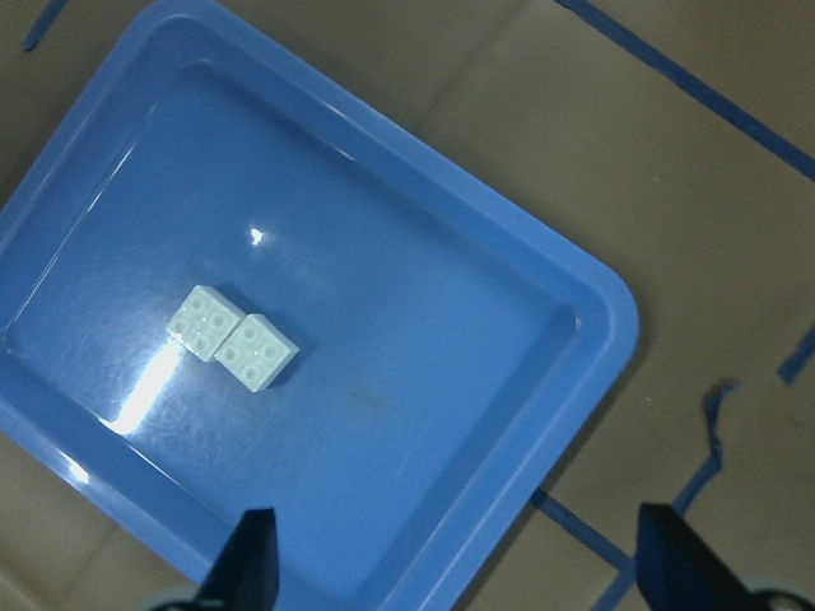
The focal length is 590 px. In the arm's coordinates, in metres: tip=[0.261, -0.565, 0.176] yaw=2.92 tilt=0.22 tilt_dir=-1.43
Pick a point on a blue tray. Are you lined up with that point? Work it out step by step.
Blue tray: at (462, 336)
Going straight down, the gripper lands at: (458, 436)
Error right in the image ≈ 0.004 m
Error up in the image ≈ 0.057 m
Image right, in the arm's axes = (cos(yaw), sin(yaw)) = (cos(2.92), sin(2.92)) = (-0.976, 0.220)
Image up, in the arm's axes = (-sin(yaw), cos(yaw)) = (-0.220, -0.976)
Move = error right × image right + error up × image up = 0.004 × (-0.976, 0.220) + 0.057 × (-0.220, -0.976) = (-0.016, -0.055) m
Target = tip + move = (0.261, -0.565) + (-0.016, -0.055) = (0.245, -0.620) m
Distance to move = √((-0.016)² + (-0.055)²) = 0.057 m
Lined up (within 0.02 m)? 0.057 ≥ 0.02, so no
